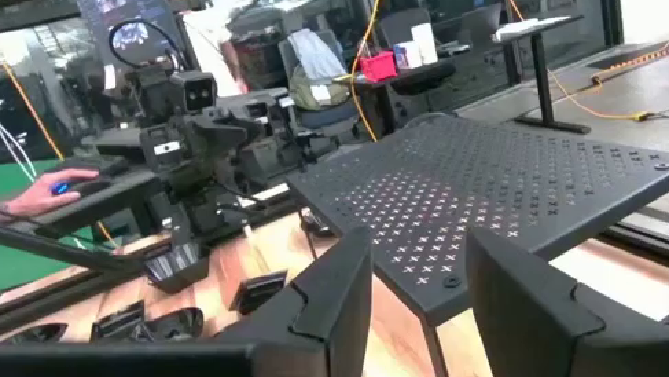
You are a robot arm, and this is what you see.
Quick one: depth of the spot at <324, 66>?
Roughly 316.7cm.

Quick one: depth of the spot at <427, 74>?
Roughly 253.6cm.

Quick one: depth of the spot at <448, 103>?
Roughly 409.1cm.

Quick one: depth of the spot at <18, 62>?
Roughly 327.6cm.

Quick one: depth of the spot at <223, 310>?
Roughly 55.9cm.

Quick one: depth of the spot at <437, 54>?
Roughly 255.2cm.

